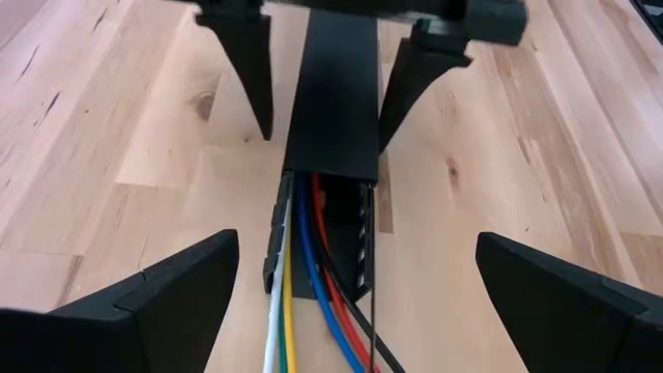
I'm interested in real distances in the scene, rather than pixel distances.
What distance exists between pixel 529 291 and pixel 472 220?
0.514 feet

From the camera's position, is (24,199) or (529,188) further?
(529,188)

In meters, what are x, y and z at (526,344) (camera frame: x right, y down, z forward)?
(0.049, 0.040, 0.085)

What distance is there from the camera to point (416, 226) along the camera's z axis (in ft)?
0.732

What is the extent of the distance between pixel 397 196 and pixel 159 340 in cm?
18.6

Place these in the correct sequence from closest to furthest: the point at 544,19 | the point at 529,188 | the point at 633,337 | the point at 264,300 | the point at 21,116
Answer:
the point at 633,337
the point at 264,300
the point at 21,116
the point at 529,188
the point at 544,19

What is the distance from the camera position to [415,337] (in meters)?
0.188

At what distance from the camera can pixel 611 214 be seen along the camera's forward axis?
0.844 feet

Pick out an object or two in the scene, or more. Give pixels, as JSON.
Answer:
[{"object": "cables", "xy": [327, 309]}]

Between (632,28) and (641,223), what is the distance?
1.009 feet

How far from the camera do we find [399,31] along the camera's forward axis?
0.328 metres

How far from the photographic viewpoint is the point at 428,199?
23.5 centimetres

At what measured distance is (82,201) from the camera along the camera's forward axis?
0.193m

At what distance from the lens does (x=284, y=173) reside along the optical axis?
0.571 ft

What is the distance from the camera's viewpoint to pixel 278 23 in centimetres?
30.3

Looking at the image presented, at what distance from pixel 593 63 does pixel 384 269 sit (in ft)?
1.144

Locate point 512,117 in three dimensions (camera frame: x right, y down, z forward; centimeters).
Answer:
(15.7, -6.3, 29.4)

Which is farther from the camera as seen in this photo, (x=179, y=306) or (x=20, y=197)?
(x=20, y=197)
